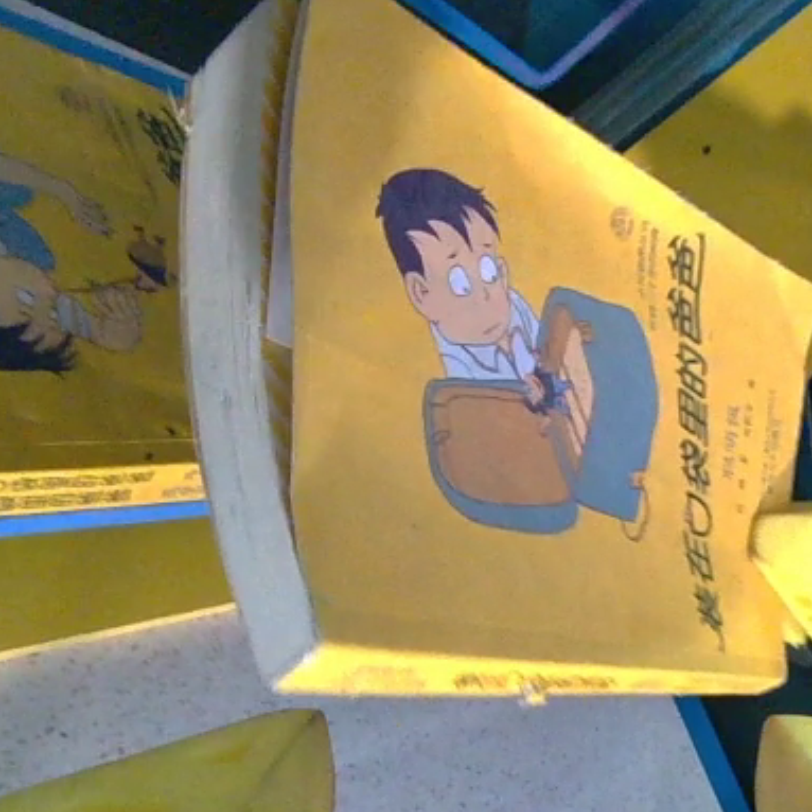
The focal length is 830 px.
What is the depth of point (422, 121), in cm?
16.7
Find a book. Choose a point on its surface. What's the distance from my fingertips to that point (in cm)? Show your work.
Where the fingertips would meet: at (543, 757), depth ≈ 9.3 cm
Book: at (539, 429), depth ≈ 19.1 cm
Ahead = object depth - fingertip depth = 19.1 - 9.3 = 9.8 cm
Right of the fingertips ≈ 0.0 cm
Down from the fingertips ≈ -4.0 cm
Distance = sqrt(ahead^2 + right^2 + down^2) = sqrt(9.8^2 + 0.0^2 + (-4.0)^2) = 10.6 cm
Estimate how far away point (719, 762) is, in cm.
72.7
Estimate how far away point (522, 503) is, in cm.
18.2
